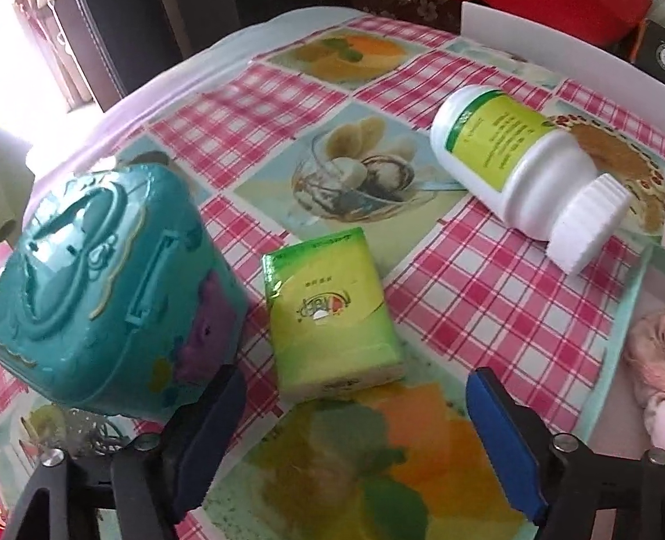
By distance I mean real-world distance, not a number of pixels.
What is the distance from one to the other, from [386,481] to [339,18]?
1.520ft

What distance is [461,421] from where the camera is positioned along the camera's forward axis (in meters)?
0.125

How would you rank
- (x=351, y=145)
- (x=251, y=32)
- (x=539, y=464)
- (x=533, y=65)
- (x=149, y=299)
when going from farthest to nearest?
1. (x=251, y=32)
2. (x=533, y=65)
3. (x=351, y=145)
4. (x=149, y=299)
5. (x=539, y=464)

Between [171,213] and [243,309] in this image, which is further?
[243,309]

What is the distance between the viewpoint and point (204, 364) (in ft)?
0.398

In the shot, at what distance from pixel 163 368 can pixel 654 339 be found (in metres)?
0.194

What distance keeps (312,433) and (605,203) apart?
154 mm

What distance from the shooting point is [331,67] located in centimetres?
28.6

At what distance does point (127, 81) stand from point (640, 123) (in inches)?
29.49

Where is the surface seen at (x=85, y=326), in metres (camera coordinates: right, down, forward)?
(-0.062, 0.014, 0.073)

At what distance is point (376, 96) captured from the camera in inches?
9.89

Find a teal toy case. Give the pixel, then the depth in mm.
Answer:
[108, 282], 79 mm

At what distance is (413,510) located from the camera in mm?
110

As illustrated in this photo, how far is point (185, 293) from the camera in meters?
0.103

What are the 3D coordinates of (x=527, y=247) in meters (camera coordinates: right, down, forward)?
(0.101, -0.012, 0.166)

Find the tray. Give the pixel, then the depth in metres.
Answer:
(632, 306), 0.106 metres

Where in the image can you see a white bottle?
(527, 172)

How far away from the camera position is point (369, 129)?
9.10 inches

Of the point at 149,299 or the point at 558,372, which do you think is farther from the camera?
the point at 558,372

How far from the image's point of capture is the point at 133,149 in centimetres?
25.4

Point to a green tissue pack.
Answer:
[329, 311]
